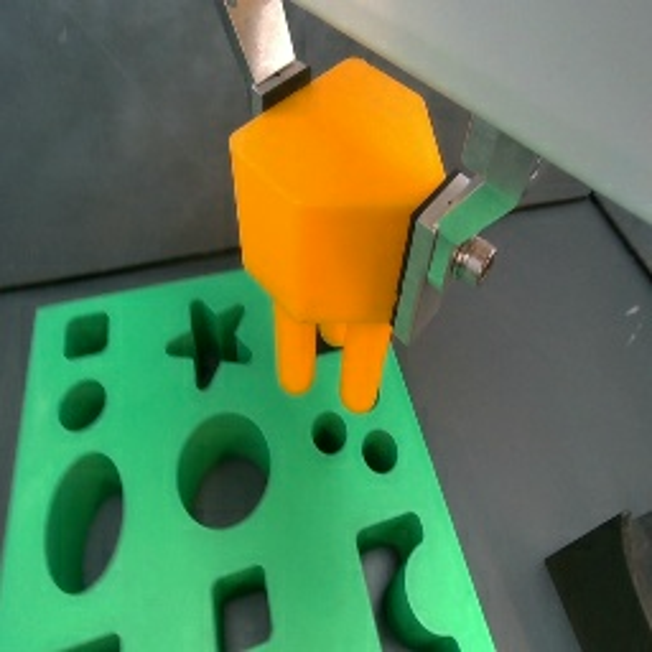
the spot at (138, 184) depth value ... 33.8 centimetres
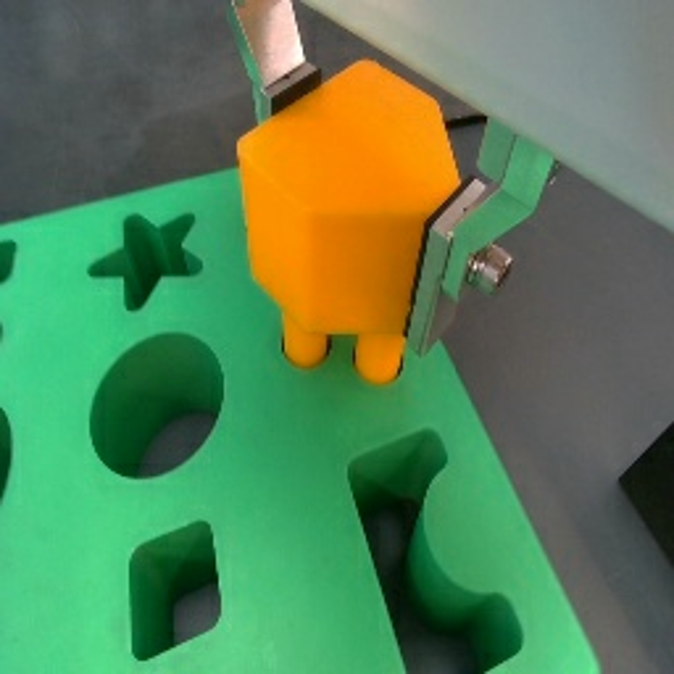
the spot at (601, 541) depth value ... 19.0 centimetres
